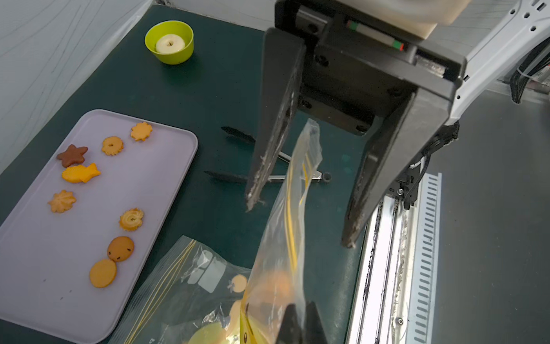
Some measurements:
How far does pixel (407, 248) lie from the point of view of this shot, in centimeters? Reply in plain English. Pixel (407, 248) appears at a camera distance of 46.7 centimeters.
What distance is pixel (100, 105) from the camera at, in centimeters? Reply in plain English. The distance from the camera to pixel (100, 105) is 64.5 centimeters.
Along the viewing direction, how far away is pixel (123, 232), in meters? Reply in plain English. In this image, the depth of pixel (123, 232) is roughly 0.510 meters.
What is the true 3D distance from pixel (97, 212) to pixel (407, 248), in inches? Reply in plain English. Taking depth into account, pixel (97, 212) and pixel (407, 248) are 22.9 inches apart.
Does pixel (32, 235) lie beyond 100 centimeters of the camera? nope
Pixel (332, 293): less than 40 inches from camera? yep
